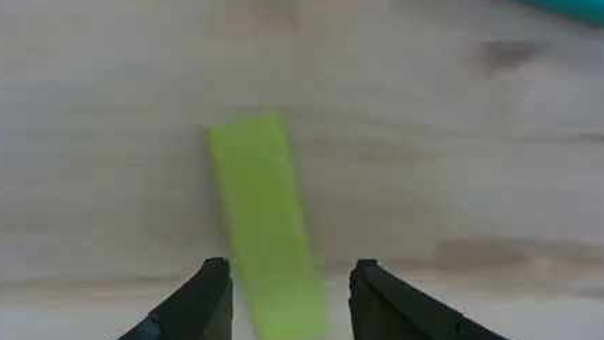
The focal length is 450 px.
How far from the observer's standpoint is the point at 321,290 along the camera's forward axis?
0.531ft

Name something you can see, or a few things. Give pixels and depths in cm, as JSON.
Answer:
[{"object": "yellow-green block", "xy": [268, 228], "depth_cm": 14.4}]

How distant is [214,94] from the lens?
5.84 inches

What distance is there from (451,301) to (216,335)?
0.11 m

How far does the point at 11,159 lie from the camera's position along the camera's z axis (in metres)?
0.15

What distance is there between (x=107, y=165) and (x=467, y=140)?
123 millimetres

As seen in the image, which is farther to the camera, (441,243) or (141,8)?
(441,243)

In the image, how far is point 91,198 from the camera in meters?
0.15

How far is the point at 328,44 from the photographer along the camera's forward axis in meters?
0.15

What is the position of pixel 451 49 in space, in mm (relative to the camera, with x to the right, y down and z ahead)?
(47, -39, 153)

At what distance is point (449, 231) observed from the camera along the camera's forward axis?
162mm

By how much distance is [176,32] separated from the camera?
0.474 feet

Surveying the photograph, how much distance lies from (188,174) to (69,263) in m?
0.06

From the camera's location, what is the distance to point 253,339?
6.40 inches

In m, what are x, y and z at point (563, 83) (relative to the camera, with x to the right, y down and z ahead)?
(0.084, -0.028, 0.157)

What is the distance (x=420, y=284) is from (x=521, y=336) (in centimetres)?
4.4
